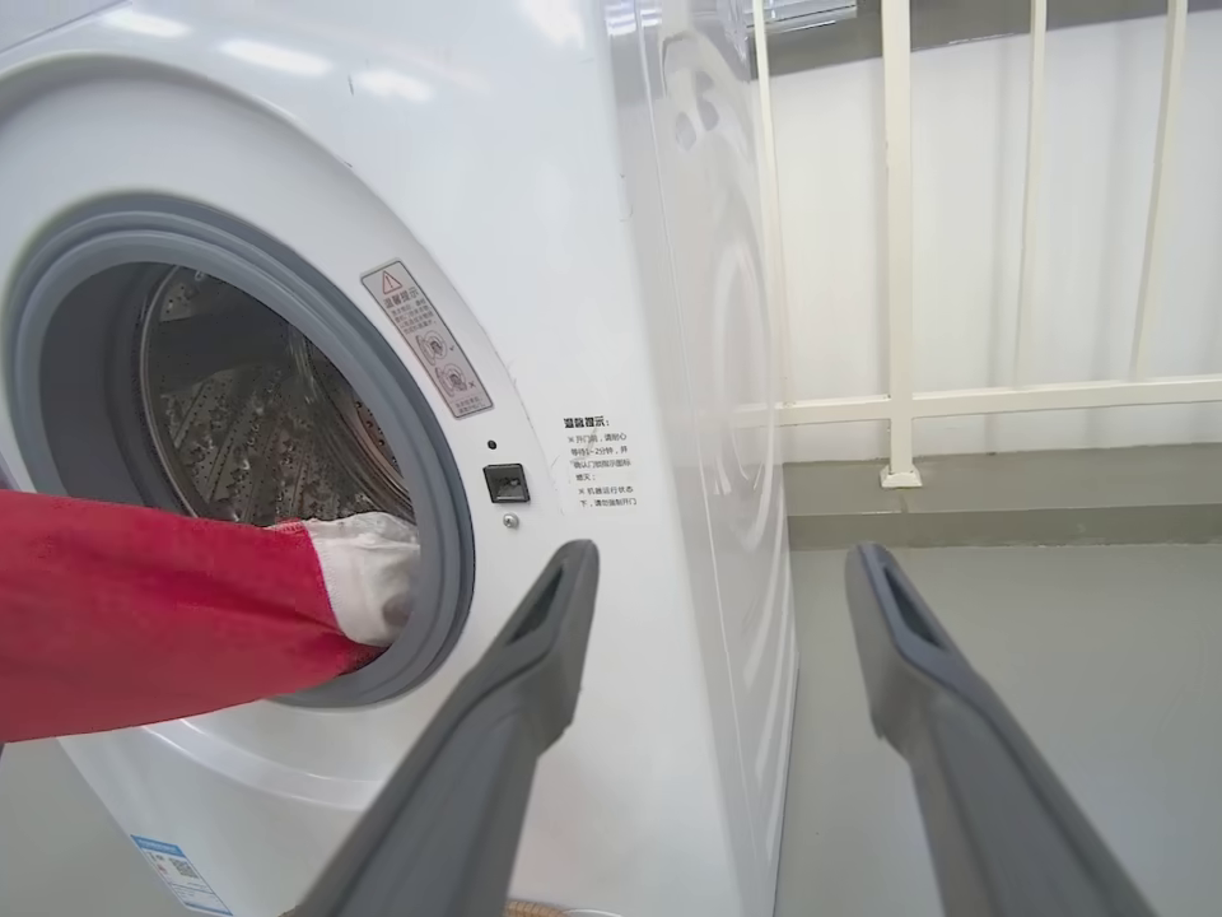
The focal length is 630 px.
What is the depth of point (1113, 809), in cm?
62.2
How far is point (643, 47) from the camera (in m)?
0.249
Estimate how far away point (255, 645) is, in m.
0.348
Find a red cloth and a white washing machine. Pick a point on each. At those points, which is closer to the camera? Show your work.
Red cloth: pixel (94, 615), depth ≈ 27.2 cm
White washing machine: pixel (326, 246), depth ≈ 30.0 cm
Depths: 27.2 < 30.0
Closer to the camera: red cloth
